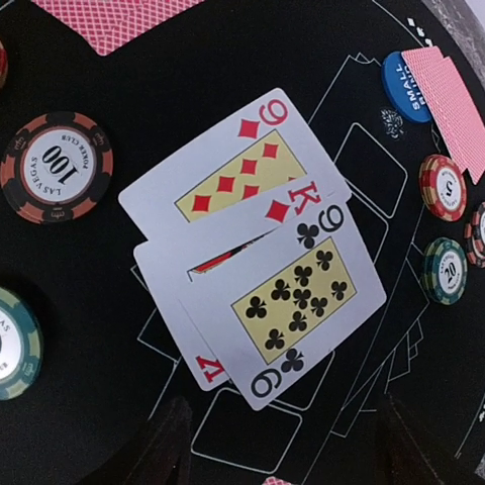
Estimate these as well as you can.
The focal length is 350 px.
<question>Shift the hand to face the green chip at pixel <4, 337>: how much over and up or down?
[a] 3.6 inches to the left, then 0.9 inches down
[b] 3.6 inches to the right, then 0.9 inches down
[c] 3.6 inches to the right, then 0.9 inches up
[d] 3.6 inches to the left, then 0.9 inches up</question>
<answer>d</answer>
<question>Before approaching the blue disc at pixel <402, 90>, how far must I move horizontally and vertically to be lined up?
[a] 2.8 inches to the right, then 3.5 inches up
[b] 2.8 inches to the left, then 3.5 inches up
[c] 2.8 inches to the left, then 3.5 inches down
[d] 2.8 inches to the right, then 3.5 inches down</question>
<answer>a</answer>
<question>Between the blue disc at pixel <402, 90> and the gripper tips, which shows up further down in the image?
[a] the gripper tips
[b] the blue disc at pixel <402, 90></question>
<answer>a</answer>
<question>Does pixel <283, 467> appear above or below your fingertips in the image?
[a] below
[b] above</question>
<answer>a</answer>
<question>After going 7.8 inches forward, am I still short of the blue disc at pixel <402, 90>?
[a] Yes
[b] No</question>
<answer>b</answer>
